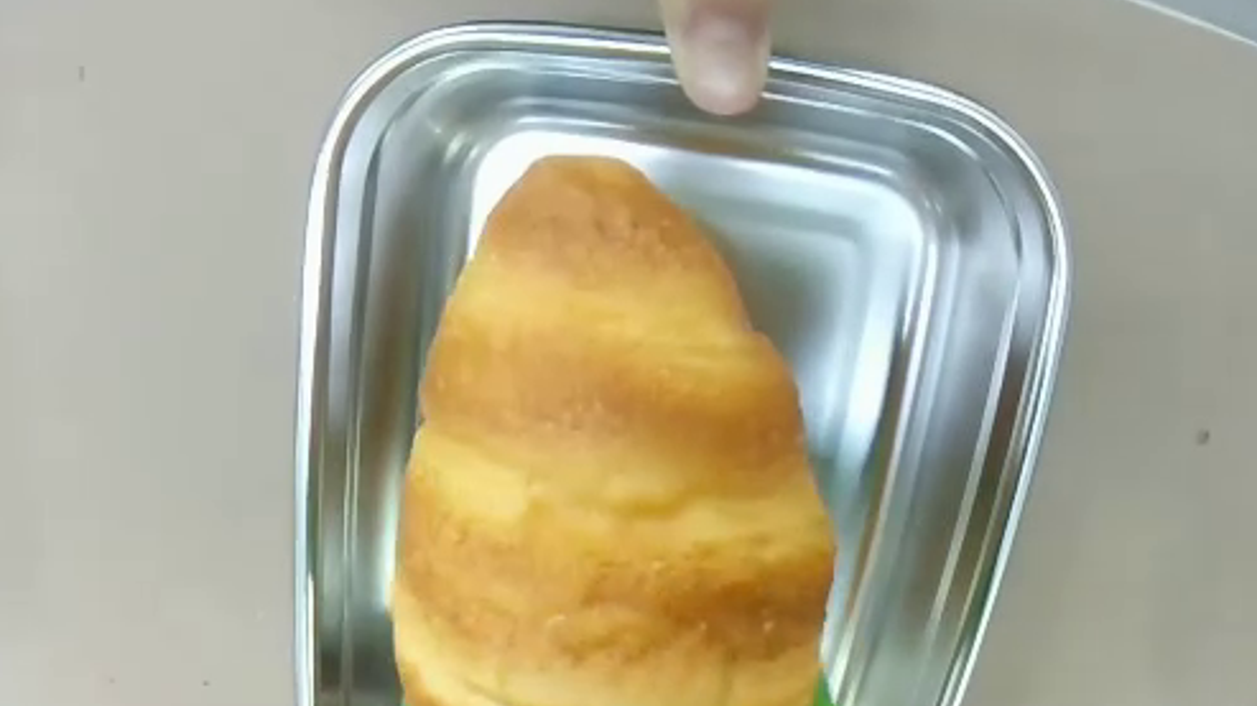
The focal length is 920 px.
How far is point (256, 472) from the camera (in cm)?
22.9
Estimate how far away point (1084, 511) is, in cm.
19.9
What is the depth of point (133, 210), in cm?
21.4
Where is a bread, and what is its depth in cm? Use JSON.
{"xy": [610, 546], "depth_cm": 10.0}
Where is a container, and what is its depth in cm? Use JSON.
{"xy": [988, 444], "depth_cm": 15.3}
